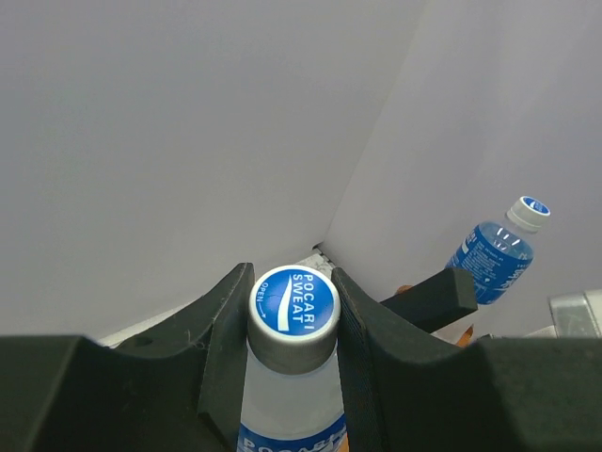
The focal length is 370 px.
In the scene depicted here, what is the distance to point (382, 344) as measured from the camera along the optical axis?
0.237ft

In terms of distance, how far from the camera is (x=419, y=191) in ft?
2.536

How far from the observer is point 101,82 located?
1.324ft

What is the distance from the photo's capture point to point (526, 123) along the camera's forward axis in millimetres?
601

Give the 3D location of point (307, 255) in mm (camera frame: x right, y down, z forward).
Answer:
(36, 70, 989)

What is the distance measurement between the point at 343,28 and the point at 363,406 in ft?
2.037

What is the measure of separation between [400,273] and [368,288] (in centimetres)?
11.3

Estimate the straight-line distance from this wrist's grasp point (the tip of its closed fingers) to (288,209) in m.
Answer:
0.660

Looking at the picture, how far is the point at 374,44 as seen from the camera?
652mm

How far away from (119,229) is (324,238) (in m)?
0.582

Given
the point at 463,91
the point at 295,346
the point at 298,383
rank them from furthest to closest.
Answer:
the point at 463,91 > the point at 298,383 > the point at 295,346

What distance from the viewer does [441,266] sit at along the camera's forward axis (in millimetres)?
772

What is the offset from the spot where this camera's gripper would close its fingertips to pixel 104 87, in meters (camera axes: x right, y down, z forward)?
(-0.210, -0.177, 0.260)

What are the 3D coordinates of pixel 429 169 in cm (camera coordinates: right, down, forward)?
(27.5, -12.2, 74.5)

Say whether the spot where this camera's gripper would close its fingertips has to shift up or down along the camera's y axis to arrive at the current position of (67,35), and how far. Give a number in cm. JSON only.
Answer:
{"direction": "up", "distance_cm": 20.8}

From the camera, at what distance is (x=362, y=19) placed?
23.35 inches

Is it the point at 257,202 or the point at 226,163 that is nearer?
the point at 226,163

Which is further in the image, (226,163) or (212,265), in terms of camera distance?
(212,265)

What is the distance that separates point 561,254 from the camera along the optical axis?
0.608 meters

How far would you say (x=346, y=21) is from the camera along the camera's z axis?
0.574m

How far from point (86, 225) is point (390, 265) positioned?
63.9cm

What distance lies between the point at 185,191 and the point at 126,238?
115 mm

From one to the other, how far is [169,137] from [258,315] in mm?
448

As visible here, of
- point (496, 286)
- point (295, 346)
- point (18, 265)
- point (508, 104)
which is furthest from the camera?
point (508, 104)

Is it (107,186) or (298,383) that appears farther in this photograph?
(107,186)

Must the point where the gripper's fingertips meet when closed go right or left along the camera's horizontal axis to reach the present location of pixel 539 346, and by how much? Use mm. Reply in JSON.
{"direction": "right", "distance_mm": 24}

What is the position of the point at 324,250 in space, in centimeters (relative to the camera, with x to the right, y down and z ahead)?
(8.7, 5.9, 102.4)
